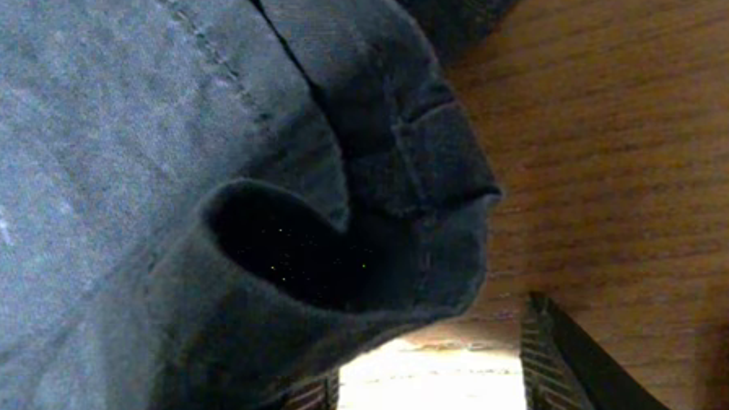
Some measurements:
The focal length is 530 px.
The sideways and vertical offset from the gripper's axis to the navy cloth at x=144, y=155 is 6.1 cm to the left and 2.3 cm up.
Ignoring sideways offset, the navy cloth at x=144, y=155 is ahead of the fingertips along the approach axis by 2.9 cm.
